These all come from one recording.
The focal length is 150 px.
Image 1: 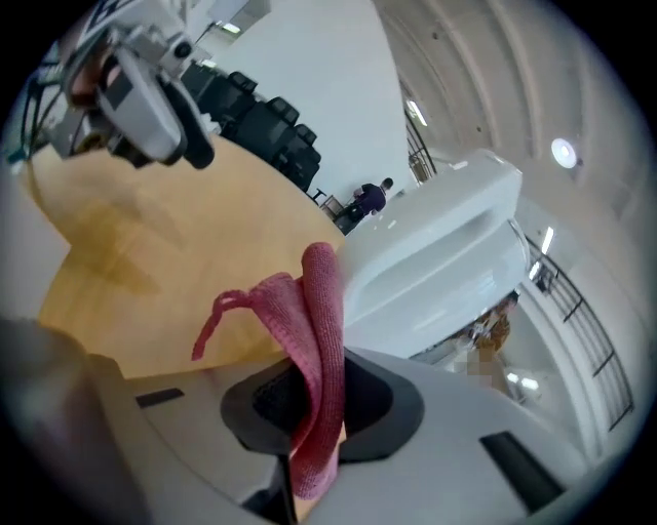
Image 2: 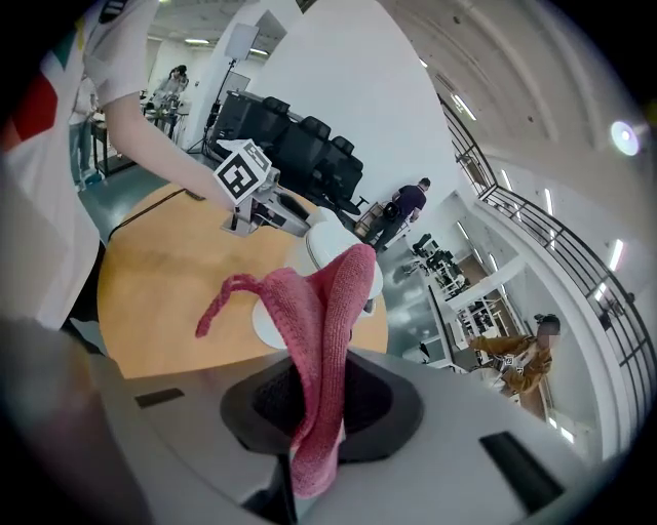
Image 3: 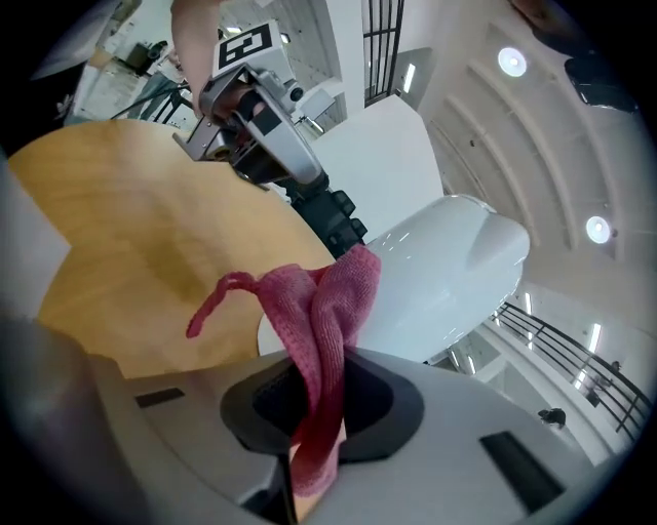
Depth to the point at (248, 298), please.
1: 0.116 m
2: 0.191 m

2

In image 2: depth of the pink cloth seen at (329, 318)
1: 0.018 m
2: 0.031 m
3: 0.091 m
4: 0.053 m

3

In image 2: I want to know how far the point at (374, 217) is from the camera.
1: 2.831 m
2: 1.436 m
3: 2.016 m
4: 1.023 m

1

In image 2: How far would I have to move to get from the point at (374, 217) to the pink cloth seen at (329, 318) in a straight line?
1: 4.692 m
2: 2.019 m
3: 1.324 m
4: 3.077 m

4

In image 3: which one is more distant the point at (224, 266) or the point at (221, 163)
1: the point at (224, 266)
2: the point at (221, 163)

2

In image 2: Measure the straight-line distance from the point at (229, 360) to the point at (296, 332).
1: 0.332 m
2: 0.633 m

1

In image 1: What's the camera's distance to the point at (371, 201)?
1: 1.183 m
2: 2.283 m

2

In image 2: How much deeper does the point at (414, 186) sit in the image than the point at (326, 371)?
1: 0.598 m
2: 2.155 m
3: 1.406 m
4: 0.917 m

2

